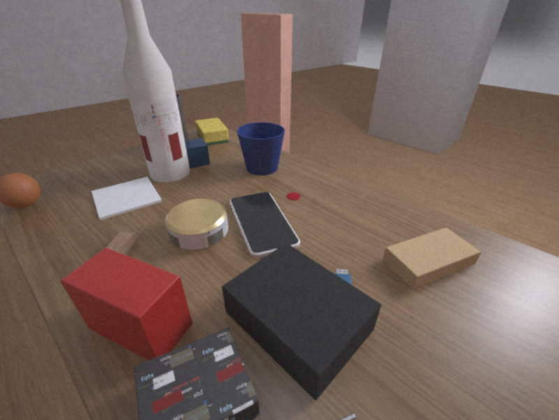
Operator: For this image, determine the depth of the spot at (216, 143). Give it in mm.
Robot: About 717 millimeters.
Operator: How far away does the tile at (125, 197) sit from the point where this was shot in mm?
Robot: 516 millimeters.
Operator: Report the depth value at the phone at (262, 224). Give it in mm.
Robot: Roughly 449 millimeters.
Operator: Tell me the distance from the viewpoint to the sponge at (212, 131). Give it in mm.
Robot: About 699 millimeters from the camera.
